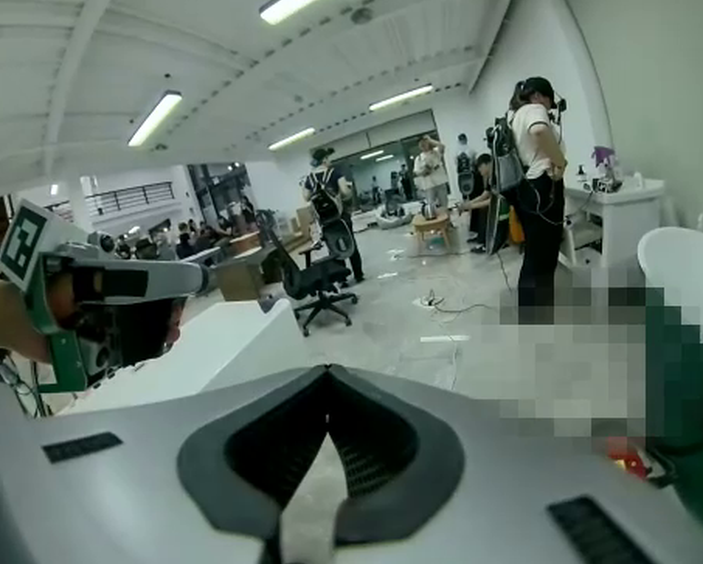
> Under 0.72 m from the camera, the spot at [498, 134]? Answer yes or no.
No.
> Who's closer to the camera, the spot at [488, 167] or the spot at [351, 330]?
The spot at [351, 330].
> The spot at [348, 302] — depth? Roughly is fine.
About 2.4 m.
> Please verify whether the lens is less than 7 m from the spot at [213, 137]. Answer yes or no.
Yes.
